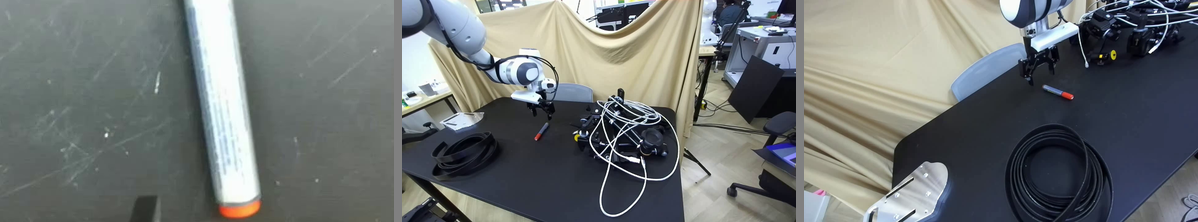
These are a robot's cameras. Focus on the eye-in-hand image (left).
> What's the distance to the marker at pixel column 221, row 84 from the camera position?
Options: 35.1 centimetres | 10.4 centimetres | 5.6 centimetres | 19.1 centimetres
19.1 centimetres
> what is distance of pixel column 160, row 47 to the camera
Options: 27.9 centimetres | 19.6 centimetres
19.6 centimetres
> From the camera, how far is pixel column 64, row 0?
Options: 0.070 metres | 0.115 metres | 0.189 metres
0.189 metres
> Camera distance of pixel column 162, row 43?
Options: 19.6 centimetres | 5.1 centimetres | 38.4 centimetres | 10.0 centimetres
19.6 centimetres
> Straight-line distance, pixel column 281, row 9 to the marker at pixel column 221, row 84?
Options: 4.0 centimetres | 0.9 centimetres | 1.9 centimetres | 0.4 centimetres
4.0 centimetres
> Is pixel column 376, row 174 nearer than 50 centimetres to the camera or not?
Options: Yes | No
Yes
